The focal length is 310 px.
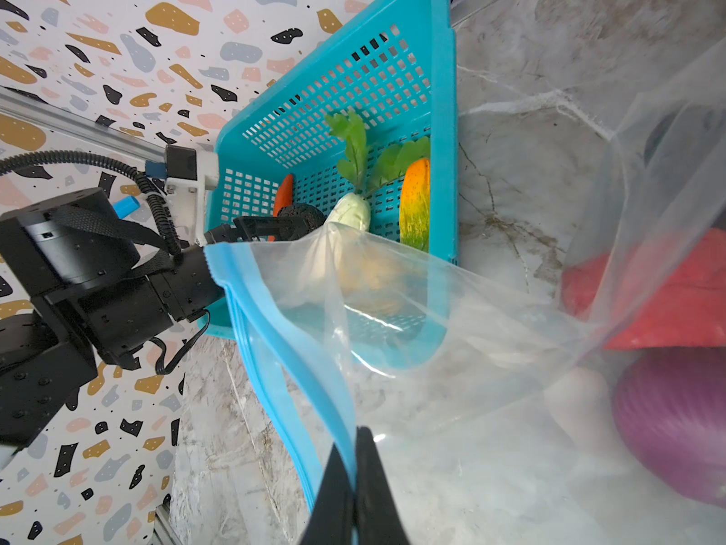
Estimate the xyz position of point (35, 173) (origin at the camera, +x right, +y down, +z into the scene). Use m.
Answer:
(-0.600, -0.169, 0.537)

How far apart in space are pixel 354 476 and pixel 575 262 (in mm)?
222

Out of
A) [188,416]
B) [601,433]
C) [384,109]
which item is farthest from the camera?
[188,416]

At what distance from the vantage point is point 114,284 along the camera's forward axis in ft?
0.79

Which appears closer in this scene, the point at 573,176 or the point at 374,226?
the point at 573,176

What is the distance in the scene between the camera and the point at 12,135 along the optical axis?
0.51 metres

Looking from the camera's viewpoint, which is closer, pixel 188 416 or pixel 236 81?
pixel 236 81

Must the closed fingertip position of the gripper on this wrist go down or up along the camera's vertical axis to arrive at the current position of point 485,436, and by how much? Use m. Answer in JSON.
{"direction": "down", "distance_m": 0.074}

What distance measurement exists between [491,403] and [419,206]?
160mm

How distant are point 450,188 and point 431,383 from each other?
17.6 centimetres

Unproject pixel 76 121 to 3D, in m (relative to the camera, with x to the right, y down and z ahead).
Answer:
(-0.546, -0.268, 0.561)

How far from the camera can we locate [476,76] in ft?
0.96

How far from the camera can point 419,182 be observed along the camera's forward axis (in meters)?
0.26

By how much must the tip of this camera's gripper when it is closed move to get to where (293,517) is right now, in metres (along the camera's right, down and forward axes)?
(-0.083, 0.236, 0.286)

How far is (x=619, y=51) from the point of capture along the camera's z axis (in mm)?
222

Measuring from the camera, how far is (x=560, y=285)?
228 millimetres

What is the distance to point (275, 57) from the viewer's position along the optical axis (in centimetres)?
42.2

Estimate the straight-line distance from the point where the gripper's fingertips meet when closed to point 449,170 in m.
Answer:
0.15

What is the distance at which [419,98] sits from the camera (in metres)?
0.30

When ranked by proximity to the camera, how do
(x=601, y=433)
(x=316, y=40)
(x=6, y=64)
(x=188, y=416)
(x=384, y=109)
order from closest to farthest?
(x=601, y=433) → (x=384, y=109) → (x=316, y=40) → (x=6, y=64) → (x=188, y=416)

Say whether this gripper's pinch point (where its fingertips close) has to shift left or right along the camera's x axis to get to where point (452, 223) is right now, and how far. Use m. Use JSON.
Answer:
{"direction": "right", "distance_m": 0.055}

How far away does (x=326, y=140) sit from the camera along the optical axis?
376 mm

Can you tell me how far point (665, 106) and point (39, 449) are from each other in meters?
0.94

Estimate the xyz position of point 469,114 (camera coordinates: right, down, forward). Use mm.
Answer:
(101, -140, 291)

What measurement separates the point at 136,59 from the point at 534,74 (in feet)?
1.71

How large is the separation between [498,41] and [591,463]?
0.33 metres
